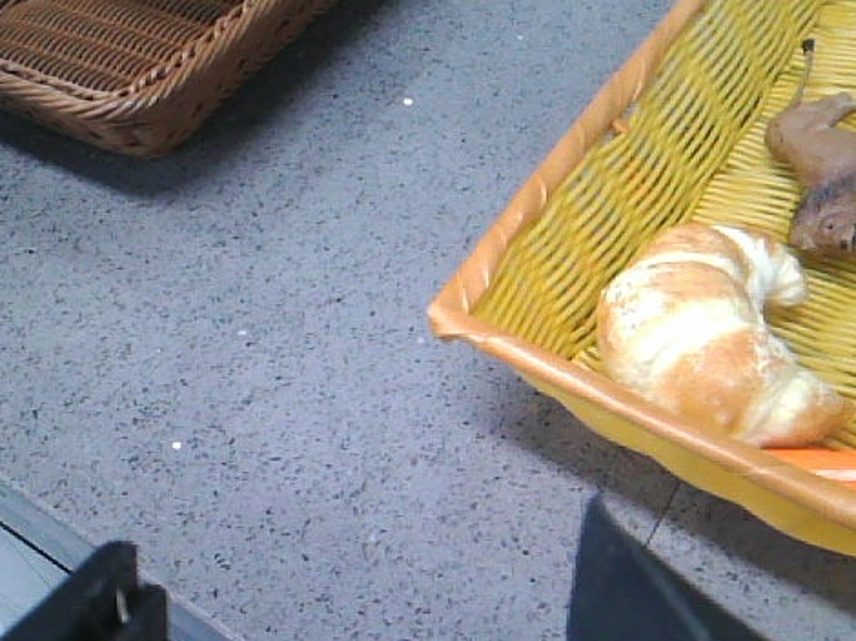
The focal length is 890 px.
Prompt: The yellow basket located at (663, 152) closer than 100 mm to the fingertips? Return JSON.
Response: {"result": false}

